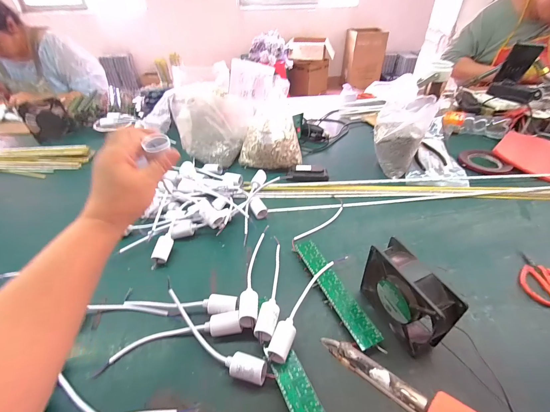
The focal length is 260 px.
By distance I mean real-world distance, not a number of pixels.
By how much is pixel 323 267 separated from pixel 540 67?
137.1 centimetres

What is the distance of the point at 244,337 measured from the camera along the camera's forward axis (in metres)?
0.378

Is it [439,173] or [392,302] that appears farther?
[439,173]

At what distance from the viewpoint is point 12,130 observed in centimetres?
97.6

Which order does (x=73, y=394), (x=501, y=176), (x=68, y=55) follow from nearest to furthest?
(x=73, y=394) < (x=501, y=176) < (x=68, y=55)

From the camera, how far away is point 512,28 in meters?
1.136

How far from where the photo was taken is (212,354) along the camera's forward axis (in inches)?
14.10

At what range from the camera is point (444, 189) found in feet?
2.053

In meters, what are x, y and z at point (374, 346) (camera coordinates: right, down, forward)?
(0.138, 0.195, 0.363)

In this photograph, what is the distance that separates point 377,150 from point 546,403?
546 mm

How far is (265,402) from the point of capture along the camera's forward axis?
0.326m

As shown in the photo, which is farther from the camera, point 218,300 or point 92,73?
point 92,73

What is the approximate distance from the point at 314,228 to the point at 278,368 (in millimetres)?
275

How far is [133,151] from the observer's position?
30.1cm

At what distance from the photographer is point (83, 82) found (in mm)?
1157

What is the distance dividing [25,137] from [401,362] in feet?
4.603

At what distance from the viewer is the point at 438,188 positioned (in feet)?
2.060

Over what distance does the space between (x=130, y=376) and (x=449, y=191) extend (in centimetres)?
71.5

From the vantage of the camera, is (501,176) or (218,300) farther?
(501,176)

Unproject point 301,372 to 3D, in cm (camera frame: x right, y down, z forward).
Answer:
(3.4, 21.3, 33.4)

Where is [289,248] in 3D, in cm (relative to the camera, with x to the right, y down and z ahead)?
(2.9, 8.3, 50.8)

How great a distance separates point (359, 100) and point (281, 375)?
108.6 centimetres

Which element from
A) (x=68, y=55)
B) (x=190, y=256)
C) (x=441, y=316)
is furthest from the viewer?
(x=68, y=55)
